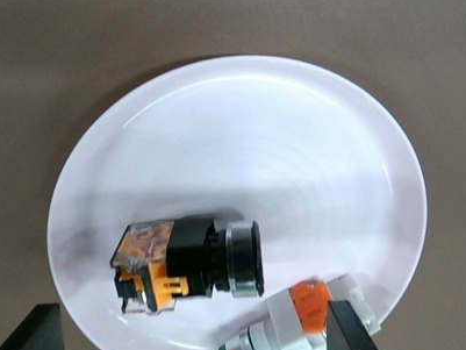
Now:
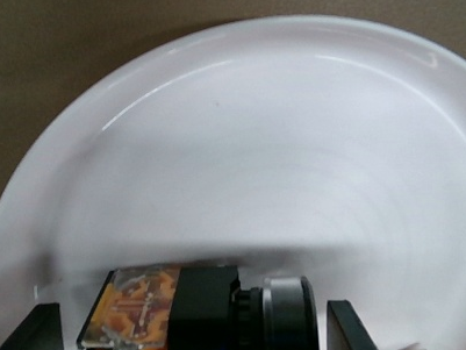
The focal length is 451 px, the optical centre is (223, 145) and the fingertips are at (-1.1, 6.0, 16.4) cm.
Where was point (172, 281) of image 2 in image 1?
[169, 229]
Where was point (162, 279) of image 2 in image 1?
[162, 228]
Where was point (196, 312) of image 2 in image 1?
[184, 243]
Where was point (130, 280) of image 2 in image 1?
[141, 230]
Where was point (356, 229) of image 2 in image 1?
[293, 190]
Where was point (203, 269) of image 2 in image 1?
[189, 220]
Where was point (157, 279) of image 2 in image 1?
[159, 228]
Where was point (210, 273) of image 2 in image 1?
[194, 223]
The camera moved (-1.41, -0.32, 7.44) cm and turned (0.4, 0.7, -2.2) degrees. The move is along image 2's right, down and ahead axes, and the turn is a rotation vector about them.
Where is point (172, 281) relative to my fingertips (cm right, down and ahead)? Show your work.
In image 1: (169, 229)
Lens distortion: small
With the camera's turn undone = (169, 229) rotated by (-0.4, -0.7, 2.2) degrees = (160, 230)
Shift in y = 230 - 281 = -51 px
Pixels from centre = 230 - 145 = 85 px
Depth = (focal length · move down - pixels from centre · move ahead) / shift = (451 · (-0.32) - 85 · 7.44) / (-51) = (-144.32 - 632.4) / (-51) = -776.72 / (-51) = 15.2 cm
Right of the camera = (x - centre x) · depth / focal length = (172 - 223) · 15.2 / 451 = -1.7 cm
Down from the camera = (y - centre y) · depth / focal length = (281 - 145) · 15.2 / 451 = 4.6 cm
Offset = (right, down, depth) - fingertips = (-1.7, 4.6, 15.2) - (-1.1, 6.0, 16.4) = (-0.6, -1.4, -1.2) cm
Between the fingers? maybe
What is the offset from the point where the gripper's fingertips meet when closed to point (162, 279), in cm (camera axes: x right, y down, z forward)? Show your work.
In image 1: (162, 228)
Lens distortion: small
With the camera's turn undone = (162, 228) rotated by (-0.4, -0.7, 2.2) degrees = (153, 229)
Shift in y = 229 - 279 = -50 px
Pixels from centre = 229 - 145 = 84 px
Depth = (focal length · move down - pixels from centre · move ahead) / shift = (451 · (-0.32) - 84 · 7.44) / (-50) = (-144.32 - 624.96) / (-50) = -769.28 / (-50) = 15.4 cm
Right of the camera = (x - centre x) · depth / focal length = (162 - 223) · 15.4 / 451 = -2.1 cm
Down from the camera = (y - centre y) · depth / focal length = (279 - 145) · 15.4 / 451 = 4.6 cm
Offset = (right, down, depth) - fingertips = (-2.1, 4.6, 15.4) - (-1.1, 6.0, 16.4) = (-1.0, -1.4, -1.0) cm
Between the fingers? maybe
